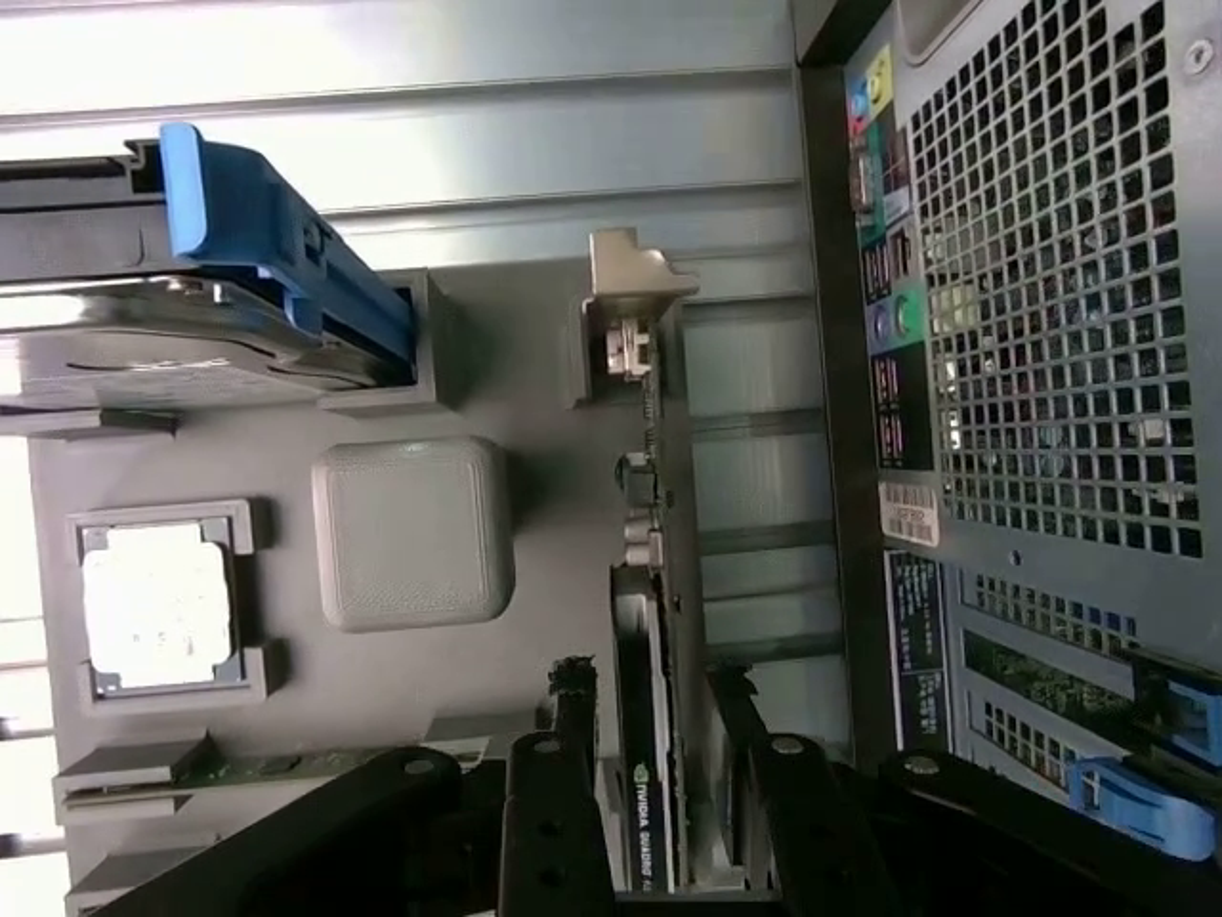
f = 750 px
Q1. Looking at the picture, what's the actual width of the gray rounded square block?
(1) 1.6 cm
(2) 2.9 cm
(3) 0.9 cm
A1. (2)

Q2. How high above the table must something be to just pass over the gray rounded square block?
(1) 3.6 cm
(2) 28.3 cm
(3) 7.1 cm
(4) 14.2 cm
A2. (4)

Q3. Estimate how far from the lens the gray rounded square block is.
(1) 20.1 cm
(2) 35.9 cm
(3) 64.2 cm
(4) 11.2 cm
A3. (4)

